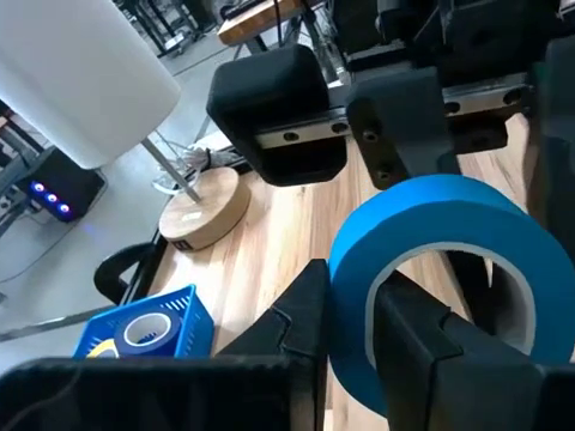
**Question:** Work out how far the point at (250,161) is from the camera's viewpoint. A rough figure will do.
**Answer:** 16 cm

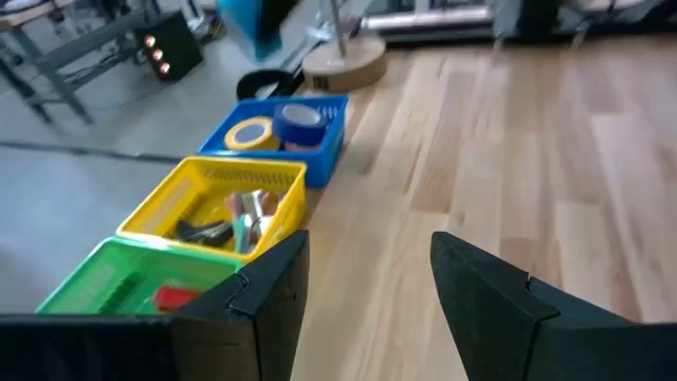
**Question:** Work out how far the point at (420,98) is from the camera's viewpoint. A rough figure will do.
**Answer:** 48 cm

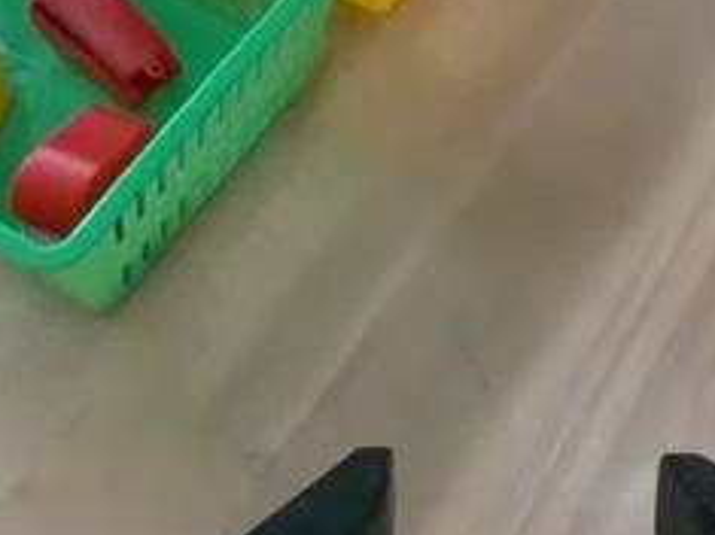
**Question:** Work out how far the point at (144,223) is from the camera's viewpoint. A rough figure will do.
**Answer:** 22 cm

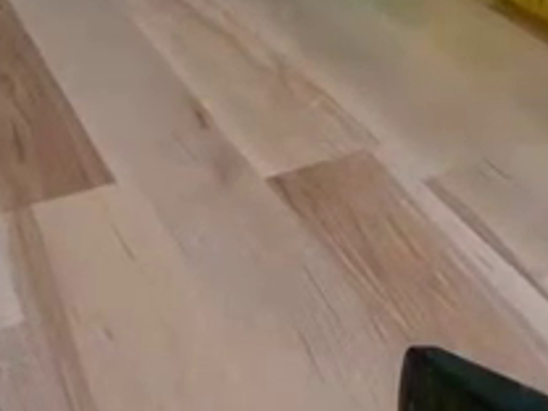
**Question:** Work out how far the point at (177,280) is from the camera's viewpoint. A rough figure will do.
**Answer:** 24 cm

